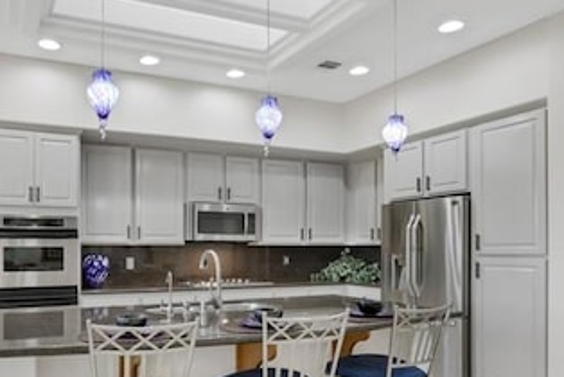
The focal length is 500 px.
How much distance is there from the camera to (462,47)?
4454 millimetres

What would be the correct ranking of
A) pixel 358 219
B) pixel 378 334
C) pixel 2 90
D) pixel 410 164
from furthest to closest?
pixel 358 219 > pixel 410 164 > pixel 2 90 > pixel 378 334

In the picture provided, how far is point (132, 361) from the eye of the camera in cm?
212

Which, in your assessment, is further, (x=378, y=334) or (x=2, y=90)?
(x=2, y=90)

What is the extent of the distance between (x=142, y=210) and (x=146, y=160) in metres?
0.51

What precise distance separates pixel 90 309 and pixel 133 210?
203 cm

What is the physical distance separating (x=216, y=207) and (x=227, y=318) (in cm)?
254

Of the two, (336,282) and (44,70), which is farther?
(336,282)

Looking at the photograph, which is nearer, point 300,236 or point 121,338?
point 121,338

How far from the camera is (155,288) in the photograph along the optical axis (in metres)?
4.68

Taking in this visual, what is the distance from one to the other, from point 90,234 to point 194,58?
1.86m

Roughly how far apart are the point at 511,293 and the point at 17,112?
413cm

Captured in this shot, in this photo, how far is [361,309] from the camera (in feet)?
9.44

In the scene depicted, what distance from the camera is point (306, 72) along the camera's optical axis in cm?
472

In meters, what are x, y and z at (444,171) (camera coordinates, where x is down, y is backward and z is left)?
(-0.11, -4.71, -1.36)

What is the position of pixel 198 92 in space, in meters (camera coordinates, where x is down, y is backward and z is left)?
(-0.88, -4.79, 0.82)

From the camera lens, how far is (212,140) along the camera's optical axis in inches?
191

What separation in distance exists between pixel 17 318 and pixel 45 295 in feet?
5.05

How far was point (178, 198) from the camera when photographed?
5032mm

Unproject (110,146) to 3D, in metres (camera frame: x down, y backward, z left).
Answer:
(-0.40, -4.75, 1.69)

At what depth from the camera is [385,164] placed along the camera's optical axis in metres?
5.13

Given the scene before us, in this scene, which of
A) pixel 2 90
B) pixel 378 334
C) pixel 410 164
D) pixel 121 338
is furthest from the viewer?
pixel 410 164

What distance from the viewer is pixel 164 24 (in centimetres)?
384
